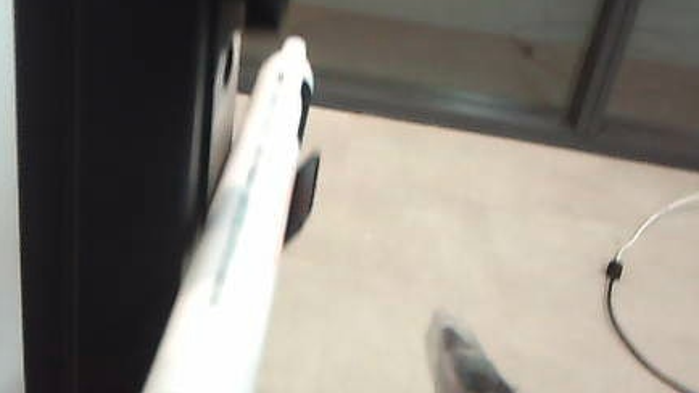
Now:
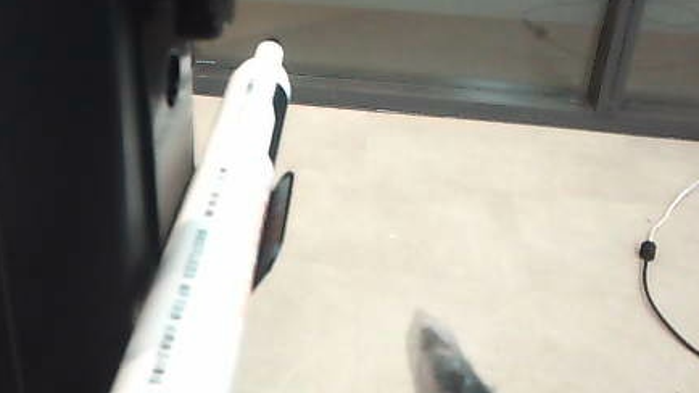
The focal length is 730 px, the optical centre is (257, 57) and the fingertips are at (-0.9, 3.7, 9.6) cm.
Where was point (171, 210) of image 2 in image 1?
[214, 178]
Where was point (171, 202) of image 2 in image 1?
[215, 171]
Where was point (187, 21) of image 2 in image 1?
[253, 17]
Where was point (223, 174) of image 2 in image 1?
[259, 151]
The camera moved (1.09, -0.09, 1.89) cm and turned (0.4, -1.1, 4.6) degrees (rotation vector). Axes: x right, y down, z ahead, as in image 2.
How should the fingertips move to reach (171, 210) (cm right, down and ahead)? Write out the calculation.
Match in image 1: (214, 178)
Lens distortion: small
Corrected for the turn = (214, 178) rotated by (-0.4, 1.1, -4.6) degrees = (238, 186)
Disparity in x = 238 − 171 = 67 px
Pixels from centre = 238 − 257 = -19 px
Depth = (focal length × move right − pixels from centre × move ahead) ÷ disparity = (730 × 1.09 − (-19) × 1.89) ÷ 67 = (795.7 − (-35.91)) ÷ 67 = 831.61 ÷ 67 = 12.4 cm
Right of the camera = (x − centre x) × depth ÷ focal length = (171 − 257) × 12.4 ÷ 730 = -1.5 cm
Down from the camera = (y − centre y) × depth ÷ focal length = (210 − 57) × 12.4 ÷ 730 = 2.6 cm
From the fingertips = (right, down, depth) − fingertips = (-1.5, 2.6, 12.4) − (-0.9, 3.7, 9.6) = (-0.6, -1.1, 2.8) cm
Would the fingertips close on that exact spot? no
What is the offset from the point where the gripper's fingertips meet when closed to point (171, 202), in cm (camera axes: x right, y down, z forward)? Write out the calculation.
Match in image 1: (215, 171)
Lens distortion: small
Corrected for the turn = (215, 171) rotated by (-0.4, 1.1, -4.6) degrees = (238, 179)
Disparity in x = 238 − 171 = 67 px
Pixels from centre = 238 − 257 = -19 px
Depth = (focal length × move right − pixels from centre × move ahead) ÷ disparity = (730 × 1.09 − (-19) × 1.89) ÷ 67 = (795.7 − (-35.91)) ÷ 67 = 831.61 ÷ 67 = 12.4 cm
Right of the camera = (x − centre x) × depth ÷ focal length = (171 − 257) × 12.4 ÷ 730 = -1.5 cm
Down from the camera = (y − centre y) × depth ÷ focal length = (202 − 57) × 12.4 ÷ 730 = 2.5 cm
From the fingertips = (right, down, depth) − fingertips = (-1.5, 2.5, 12.4) − (-0.9, 3.7, 9.6) = (-0.6, -1.2, 2.8) cm
Would the fingertips close on that exact spot? no
